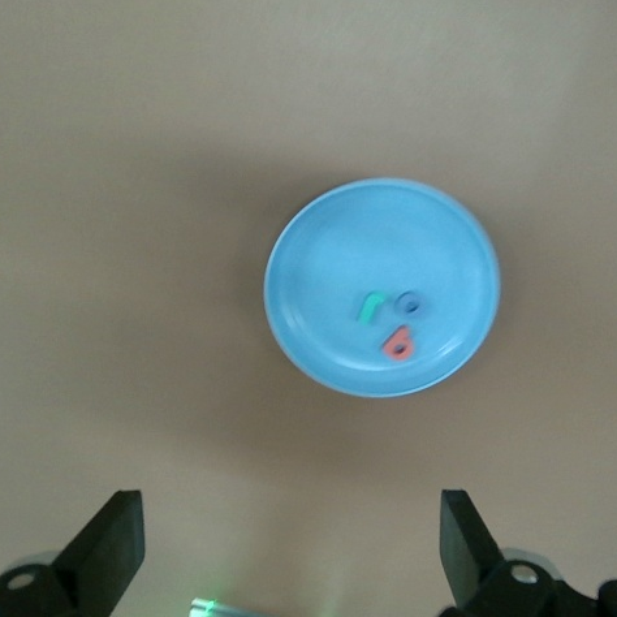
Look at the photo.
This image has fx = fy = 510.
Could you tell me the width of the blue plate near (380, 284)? 19.8 cm
